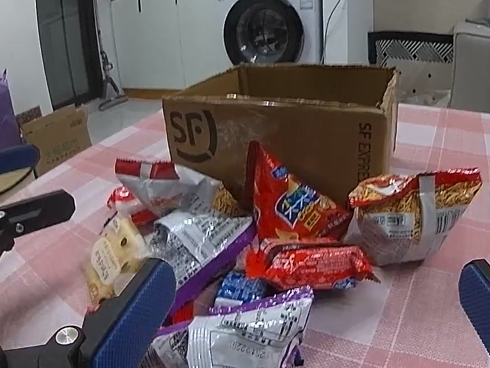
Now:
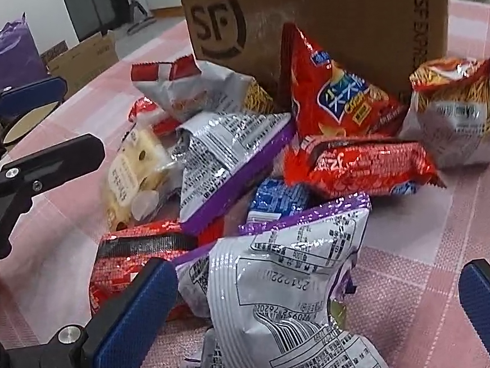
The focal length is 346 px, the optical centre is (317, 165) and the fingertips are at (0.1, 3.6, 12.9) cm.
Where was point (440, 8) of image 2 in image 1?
[381, 131]
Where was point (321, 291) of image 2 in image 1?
[275, 360]
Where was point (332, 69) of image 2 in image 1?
[288, 182]
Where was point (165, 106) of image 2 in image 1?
[144, 200]
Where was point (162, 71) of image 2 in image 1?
[144, 170]
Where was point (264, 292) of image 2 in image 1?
[231, 358]
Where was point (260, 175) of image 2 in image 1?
[225, 268]
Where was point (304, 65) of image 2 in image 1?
[266, 179]
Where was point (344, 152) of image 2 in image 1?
[295, 254]
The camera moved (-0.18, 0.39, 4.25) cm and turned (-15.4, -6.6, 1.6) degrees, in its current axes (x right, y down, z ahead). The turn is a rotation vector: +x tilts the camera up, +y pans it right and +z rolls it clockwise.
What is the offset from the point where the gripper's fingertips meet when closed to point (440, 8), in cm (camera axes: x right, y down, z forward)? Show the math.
Same point in image 1: (381, 131)
Lens distortion: too large to triangulate
Depth ≈ 18.4 cm
Right of the camera ≈ 7.5 cm
Down from the camera ≈ -9.5 cm
From the fingertips = (right, down, depth) − fingertips = (7.5, -9.5, 18.4) − (0.1, 3.6, 12.9) = (7.4, -13.1, 5.5) cm
If I closed now, would that point be between the fingertips? no
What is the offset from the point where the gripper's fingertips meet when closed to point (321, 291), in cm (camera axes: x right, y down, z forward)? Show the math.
Same point in image 1: (275, 360)
Lens distortion: too large to triangulate
Depth ≈ 12.4 cm
Right of the camera ≈ 0.2 cm
Down from the camera ≈ 4.7 cm
From the fingertips = (right, down, depth) − fingertips = (0.2, 4.7, 12.4) − (0.1, 3.6, 12.9) = (0.1, 1.1, -0.5) cm
If I closed now, would that point be between the fingertips? yes
